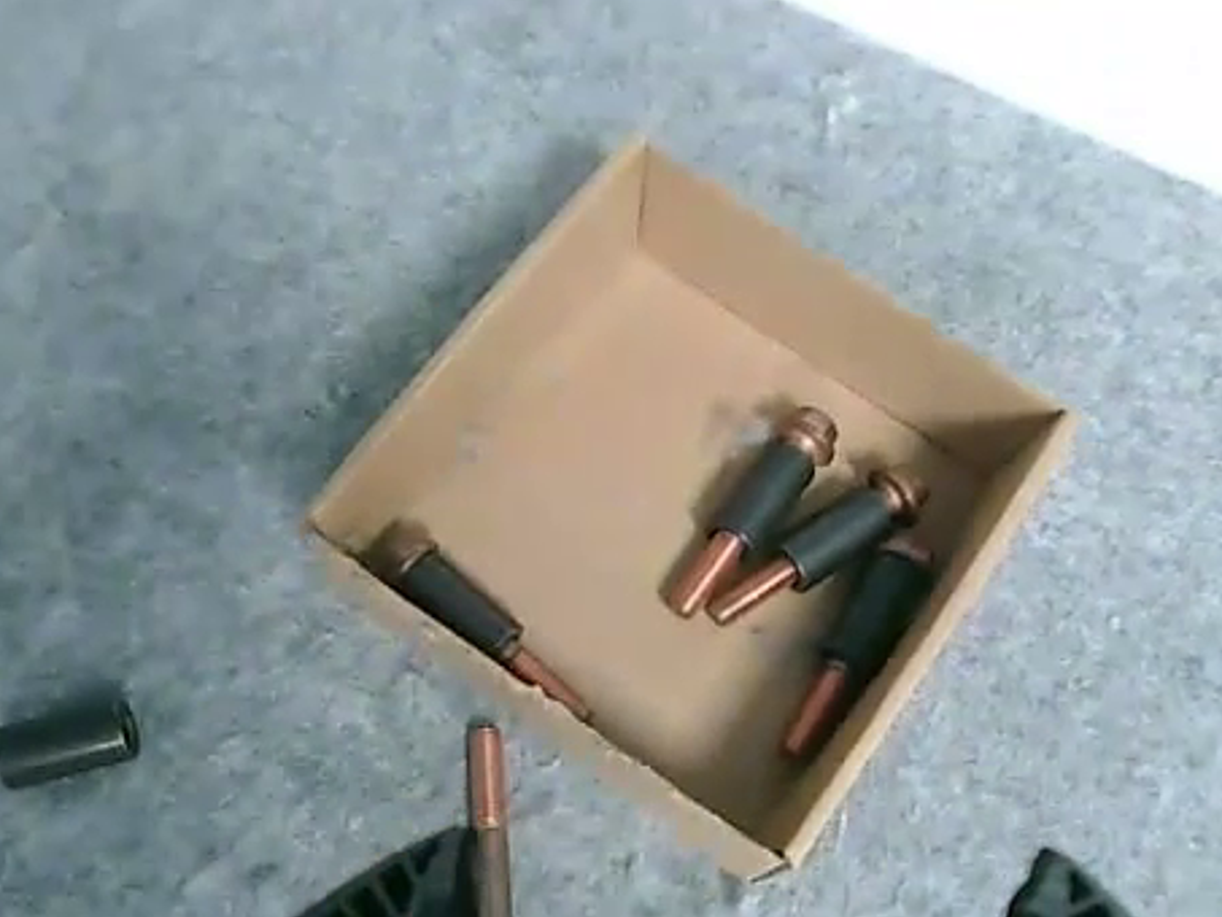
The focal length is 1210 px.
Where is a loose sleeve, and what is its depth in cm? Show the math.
Pixel: (66, 743)
Edges: (57, 708), (74, 776)
Size in the image = sqrt((74 - 57)^2 + (776 - 708)^2) = 70 px
Real size ≈ 1.9 cm
Depth = focal length * real size / size in the image = 1210 * 1.9 / 70 = 32.8 cm
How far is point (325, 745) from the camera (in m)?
0.35
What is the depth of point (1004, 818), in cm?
36.2
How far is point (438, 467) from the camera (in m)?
0.38
